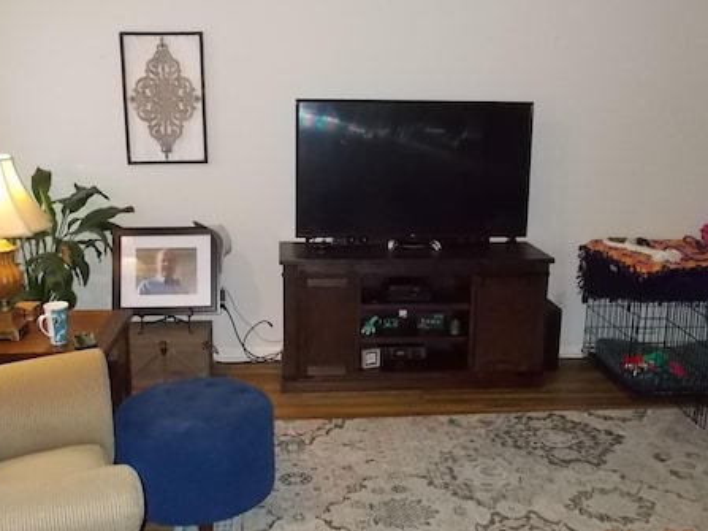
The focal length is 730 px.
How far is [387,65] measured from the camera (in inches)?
153

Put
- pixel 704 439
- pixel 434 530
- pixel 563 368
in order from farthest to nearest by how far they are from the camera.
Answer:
pixel 563 368
pixel 704 439
pixel 434 530

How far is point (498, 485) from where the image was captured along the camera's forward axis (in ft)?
9.54

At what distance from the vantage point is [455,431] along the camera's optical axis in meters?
3.36

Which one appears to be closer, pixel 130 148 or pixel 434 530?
pixel 434 530

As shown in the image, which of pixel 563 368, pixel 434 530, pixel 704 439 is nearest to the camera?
pixel 434 530

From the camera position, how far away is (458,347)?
13.2 feet

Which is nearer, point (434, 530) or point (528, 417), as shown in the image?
point (434, 530)

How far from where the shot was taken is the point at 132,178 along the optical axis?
12.8 feet

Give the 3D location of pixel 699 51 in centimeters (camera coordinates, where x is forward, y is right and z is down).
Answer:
(405, 190, -118)

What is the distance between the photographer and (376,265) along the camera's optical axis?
365cm

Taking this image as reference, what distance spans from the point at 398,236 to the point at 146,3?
1756 mm

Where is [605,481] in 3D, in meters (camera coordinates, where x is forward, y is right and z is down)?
(2.95, 1.00, 0.86)

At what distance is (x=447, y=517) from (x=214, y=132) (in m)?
2.28

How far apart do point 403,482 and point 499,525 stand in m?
0.43

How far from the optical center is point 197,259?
3792 mm

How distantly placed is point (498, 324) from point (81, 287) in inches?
88.6

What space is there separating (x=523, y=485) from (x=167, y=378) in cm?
180

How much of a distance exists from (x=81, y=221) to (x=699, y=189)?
3.40 metres

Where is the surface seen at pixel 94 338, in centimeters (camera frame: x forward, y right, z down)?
(267, -95, 27)

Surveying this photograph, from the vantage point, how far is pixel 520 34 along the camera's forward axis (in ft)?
12.9

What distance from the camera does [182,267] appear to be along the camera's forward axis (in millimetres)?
3784

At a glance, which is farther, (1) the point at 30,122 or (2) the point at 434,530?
(1) the point at 30,122
